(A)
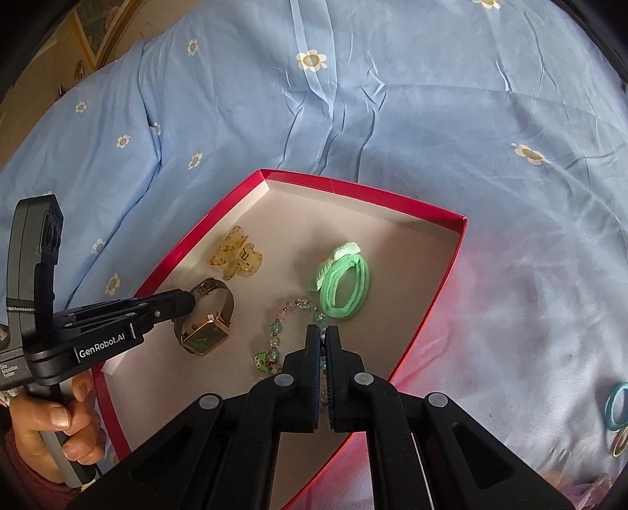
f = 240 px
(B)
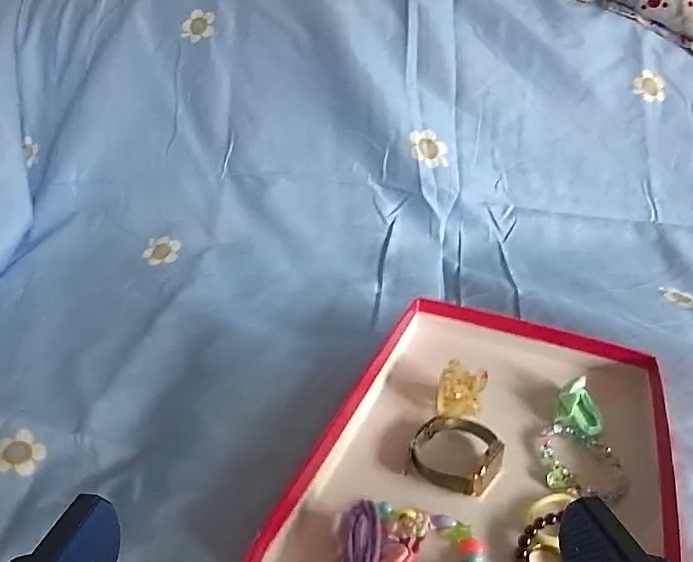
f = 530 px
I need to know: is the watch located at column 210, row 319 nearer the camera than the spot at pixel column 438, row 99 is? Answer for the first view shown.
Yes

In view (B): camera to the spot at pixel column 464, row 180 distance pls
The spot at pixel column 464, row 180 sits about 22.9 inches away.

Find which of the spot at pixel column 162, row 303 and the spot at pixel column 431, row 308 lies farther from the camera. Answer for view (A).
The spot at pixel column 162, row 303 is deeper.

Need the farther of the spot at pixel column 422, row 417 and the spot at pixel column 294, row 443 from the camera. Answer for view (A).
The farther one is the spot at pixel column 294, row 443.

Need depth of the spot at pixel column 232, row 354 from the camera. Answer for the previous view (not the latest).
I'd estimate 6.0 inches.

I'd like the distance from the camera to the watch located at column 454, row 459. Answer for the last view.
The depth is 12.3 inches.

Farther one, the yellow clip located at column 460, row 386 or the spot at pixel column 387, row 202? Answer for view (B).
That would be the spot at pixel column 387, row 202.

